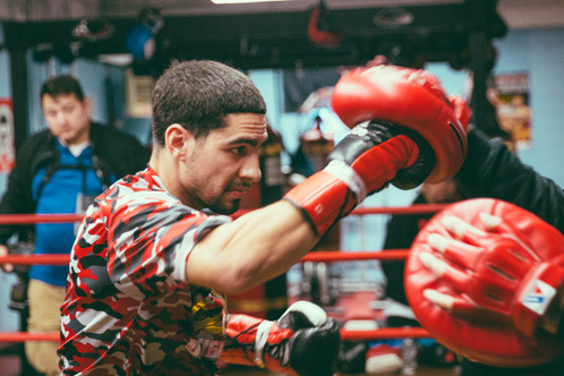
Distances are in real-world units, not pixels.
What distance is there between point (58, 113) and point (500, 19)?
8.92ft

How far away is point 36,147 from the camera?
3369 millimetres

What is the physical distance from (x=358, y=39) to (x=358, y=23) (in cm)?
38

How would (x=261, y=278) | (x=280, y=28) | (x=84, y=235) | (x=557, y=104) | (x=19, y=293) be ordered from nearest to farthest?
(x=261, y=278) < (x=84, y=235) < (x=19, y=293) < (x=280, y=28) < (x=557, y=104)

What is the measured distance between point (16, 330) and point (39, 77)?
9.55ft

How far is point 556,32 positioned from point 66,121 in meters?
7.90

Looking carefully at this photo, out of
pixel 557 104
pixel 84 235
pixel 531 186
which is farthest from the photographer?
pixel 557 104

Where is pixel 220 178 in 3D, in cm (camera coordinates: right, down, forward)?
(-12, -2, 122)

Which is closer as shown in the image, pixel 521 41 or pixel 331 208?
pixel 331 208

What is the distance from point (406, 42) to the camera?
4927 millimetres

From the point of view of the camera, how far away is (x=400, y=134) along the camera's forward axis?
4.01 feet

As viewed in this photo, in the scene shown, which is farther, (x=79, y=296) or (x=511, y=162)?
(x=511, y=162)

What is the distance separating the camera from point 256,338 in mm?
1393

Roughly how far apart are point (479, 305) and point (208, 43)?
14.6 ft

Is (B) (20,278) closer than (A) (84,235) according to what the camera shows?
No

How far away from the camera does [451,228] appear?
1015 mm

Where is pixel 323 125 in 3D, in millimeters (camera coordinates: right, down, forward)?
(527, -800, 8164)

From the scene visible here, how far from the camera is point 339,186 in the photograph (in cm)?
103

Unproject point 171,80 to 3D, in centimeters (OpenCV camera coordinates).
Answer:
(-21, -20, 123)

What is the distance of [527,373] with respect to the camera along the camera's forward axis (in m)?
4.00

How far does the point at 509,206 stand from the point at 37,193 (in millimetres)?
2785

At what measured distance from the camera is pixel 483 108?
3844 mm

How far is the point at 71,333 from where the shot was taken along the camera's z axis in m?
1.19
